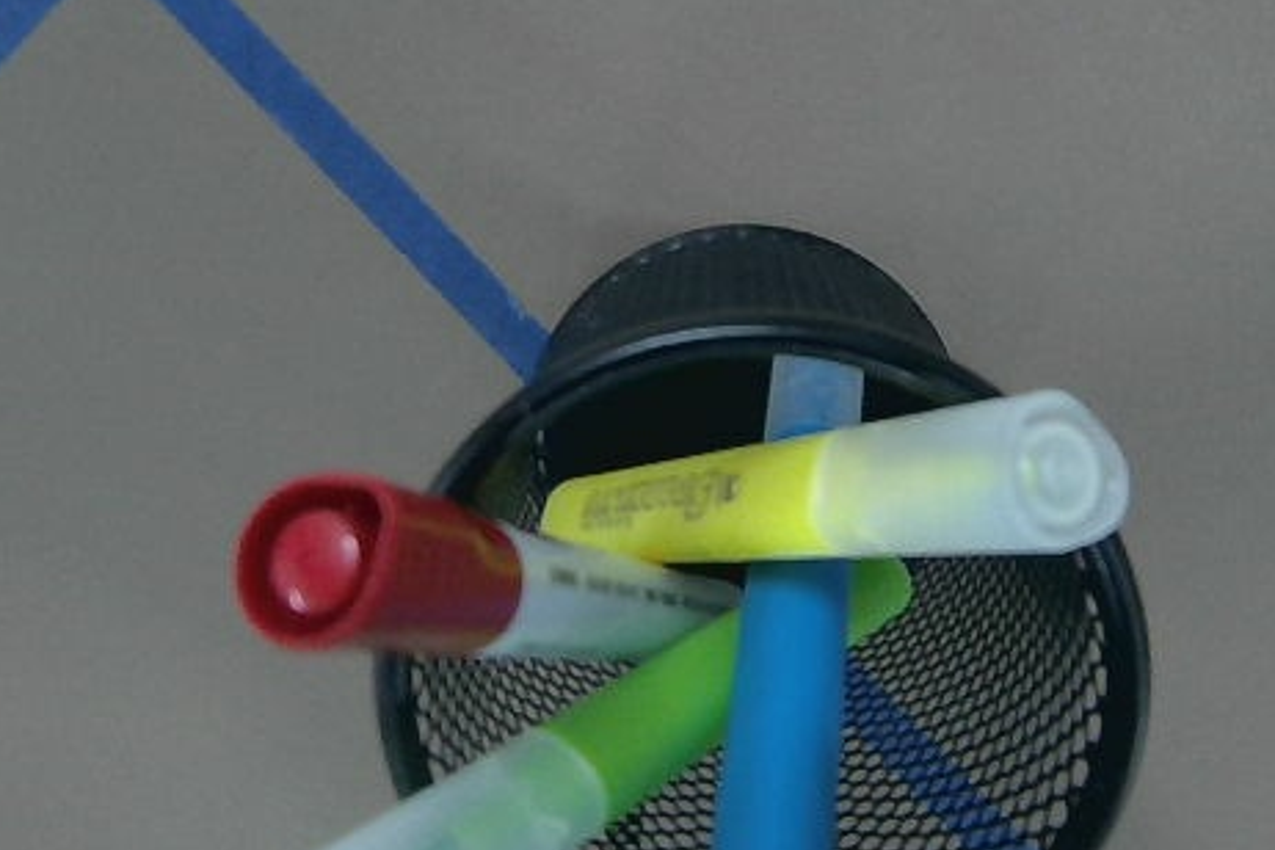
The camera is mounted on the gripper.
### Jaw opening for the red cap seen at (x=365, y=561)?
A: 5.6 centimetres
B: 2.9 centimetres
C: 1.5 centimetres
C

